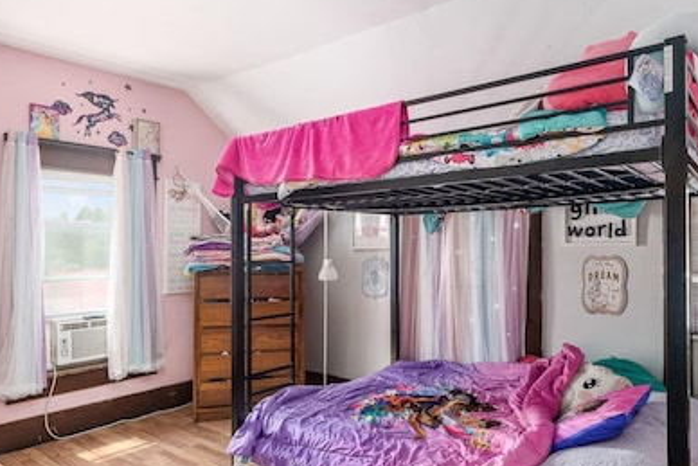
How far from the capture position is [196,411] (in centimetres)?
388

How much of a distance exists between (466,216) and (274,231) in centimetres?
166

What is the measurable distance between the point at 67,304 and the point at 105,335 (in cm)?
33

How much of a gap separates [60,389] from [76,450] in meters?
0.46

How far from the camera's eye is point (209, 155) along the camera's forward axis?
179 inches

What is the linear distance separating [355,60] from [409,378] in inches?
79.1

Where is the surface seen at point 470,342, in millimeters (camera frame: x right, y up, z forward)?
(847, -769, 3455)

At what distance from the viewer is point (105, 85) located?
394 cm

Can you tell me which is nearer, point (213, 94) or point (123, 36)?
point (123, 36)

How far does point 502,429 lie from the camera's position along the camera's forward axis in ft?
7.20

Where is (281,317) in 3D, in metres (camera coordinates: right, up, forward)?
(-0.53, -0.69, 4.08)

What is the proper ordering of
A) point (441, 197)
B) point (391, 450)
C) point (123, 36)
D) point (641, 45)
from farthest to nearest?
point (123, 36)
point (441, 197)
point (391, 450)
point (641, 45)

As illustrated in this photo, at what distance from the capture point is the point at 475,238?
11.3 feet

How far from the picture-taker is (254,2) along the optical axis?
9.30 ft

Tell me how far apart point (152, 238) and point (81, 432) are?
1483 mm

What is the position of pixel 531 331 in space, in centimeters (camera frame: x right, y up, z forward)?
(120, -65, 323)

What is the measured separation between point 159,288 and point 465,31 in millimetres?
2919

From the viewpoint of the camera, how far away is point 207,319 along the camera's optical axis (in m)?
3.96

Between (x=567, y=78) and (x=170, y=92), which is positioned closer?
(x=567, y=78)

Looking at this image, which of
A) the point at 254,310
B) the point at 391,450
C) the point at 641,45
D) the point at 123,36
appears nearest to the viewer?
the point at 641,45

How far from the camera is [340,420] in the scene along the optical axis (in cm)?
241

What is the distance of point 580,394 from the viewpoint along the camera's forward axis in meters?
2.31

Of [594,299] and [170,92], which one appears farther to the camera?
[170,92]
